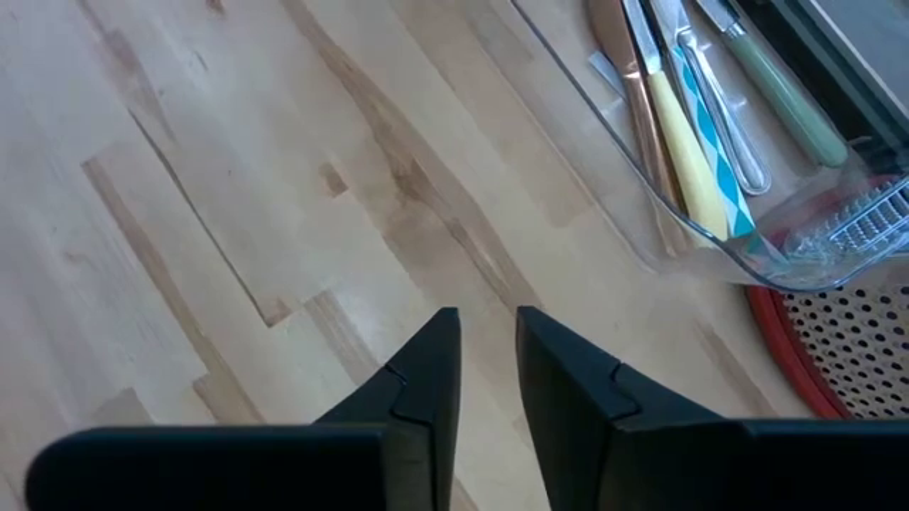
In the picture, is moving to the metal grater at (867, 227) from the centre a move towards or away from the right edge?
towards
Are both of these false from the camera's view: 'the metal grater at (867, 227) is left of the gripper' and 'the gripper is right of the metal grater at (867, 227)'?
yes
